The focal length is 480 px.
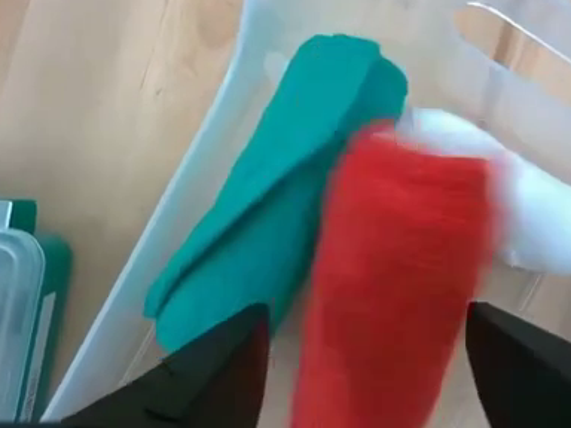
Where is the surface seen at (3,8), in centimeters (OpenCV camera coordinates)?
(-9.3, -6.8, 17.1)

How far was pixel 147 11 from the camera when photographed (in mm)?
172

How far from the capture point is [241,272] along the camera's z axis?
13.4 centimetres

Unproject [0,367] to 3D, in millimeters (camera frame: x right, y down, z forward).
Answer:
(-77, 42, 135)

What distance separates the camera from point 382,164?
0.371ft

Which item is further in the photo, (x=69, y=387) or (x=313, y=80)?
(x=69, y=387)

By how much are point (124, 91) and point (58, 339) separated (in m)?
0.089

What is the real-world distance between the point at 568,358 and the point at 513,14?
147 mm

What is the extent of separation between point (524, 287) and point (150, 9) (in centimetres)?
16.9

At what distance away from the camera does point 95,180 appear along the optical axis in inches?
6.82

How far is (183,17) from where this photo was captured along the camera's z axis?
173 mm

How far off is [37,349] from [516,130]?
0.179 m

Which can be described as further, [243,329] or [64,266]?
[64,266]

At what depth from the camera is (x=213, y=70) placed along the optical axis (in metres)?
0.173

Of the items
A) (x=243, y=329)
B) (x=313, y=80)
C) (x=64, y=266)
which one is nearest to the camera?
(x=243, y=329)

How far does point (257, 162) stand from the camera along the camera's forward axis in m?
0.135

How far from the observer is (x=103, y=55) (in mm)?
172

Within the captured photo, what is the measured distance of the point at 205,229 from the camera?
13.6 centimetres

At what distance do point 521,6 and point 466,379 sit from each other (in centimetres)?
14.2

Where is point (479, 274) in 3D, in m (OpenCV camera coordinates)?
(0.046, 0.014, 0.110)

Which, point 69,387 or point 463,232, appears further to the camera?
point 69,387

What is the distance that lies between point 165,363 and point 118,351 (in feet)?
0.360

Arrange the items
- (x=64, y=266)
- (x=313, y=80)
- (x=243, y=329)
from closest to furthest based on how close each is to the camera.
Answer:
(x=243, y=329)
(x=313, y=80)
(x=64, y=266)
